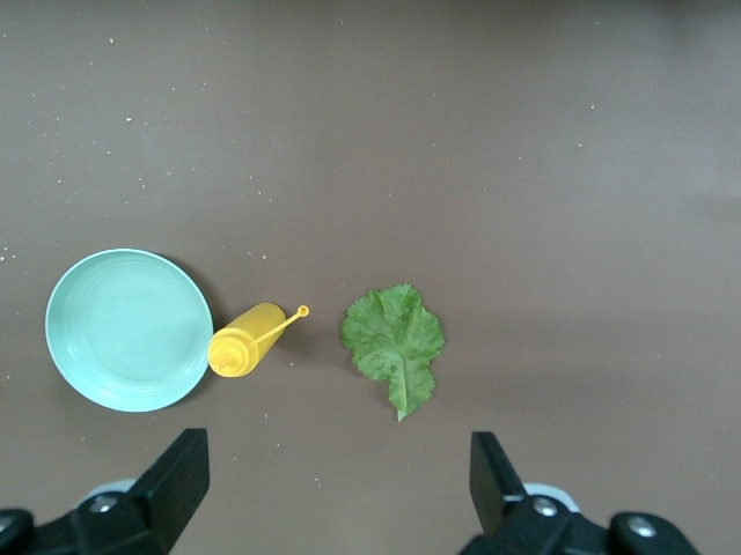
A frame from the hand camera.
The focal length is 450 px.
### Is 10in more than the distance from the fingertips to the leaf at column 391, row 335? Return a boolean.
false

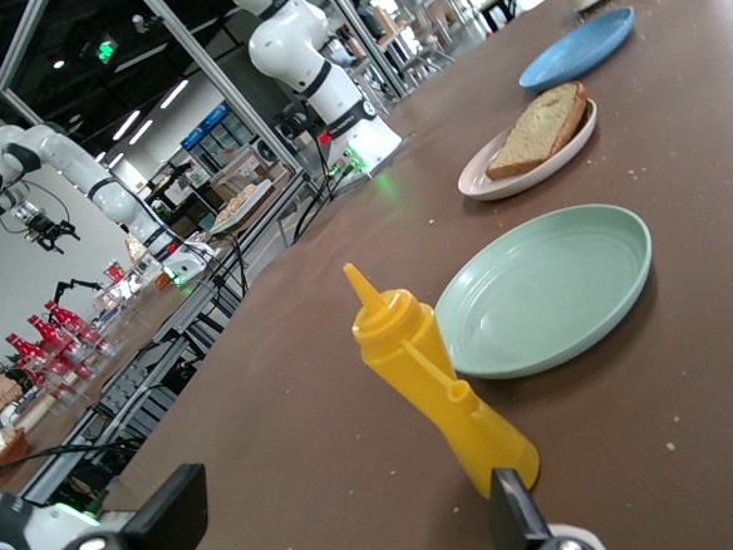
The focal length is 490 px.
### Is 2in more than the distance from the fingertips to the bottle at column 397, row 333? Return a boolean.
false

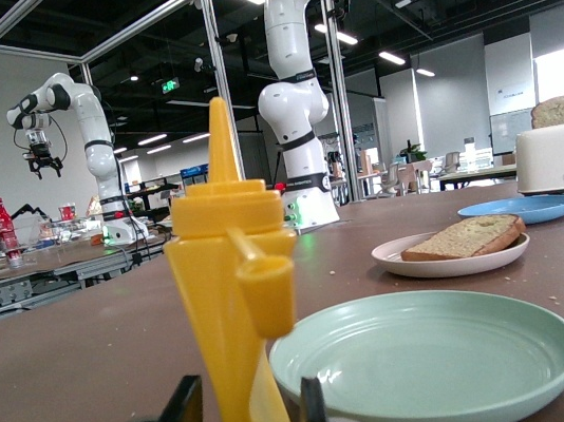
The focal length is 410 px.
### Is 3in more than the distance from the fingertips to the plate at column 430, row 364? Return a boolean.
false

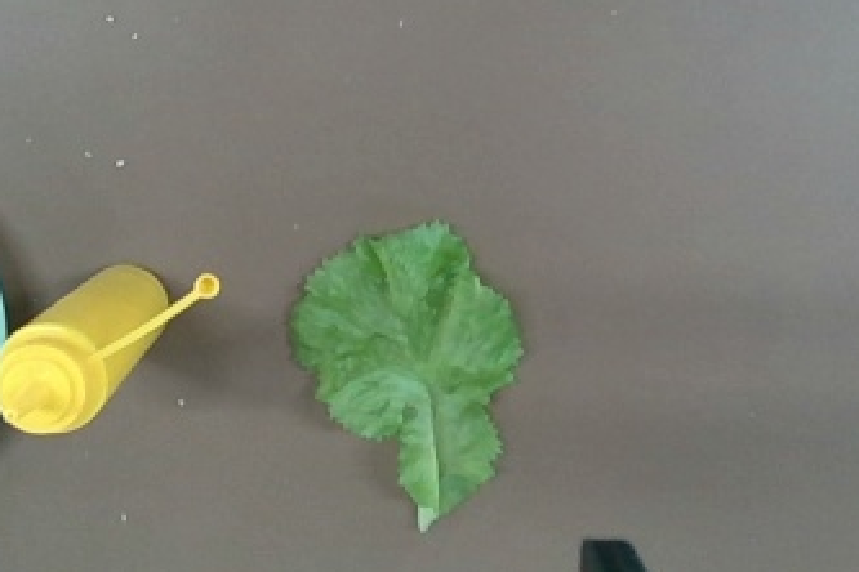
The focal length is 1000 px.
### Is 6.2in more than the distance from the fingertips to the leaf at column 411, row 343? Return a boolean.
false

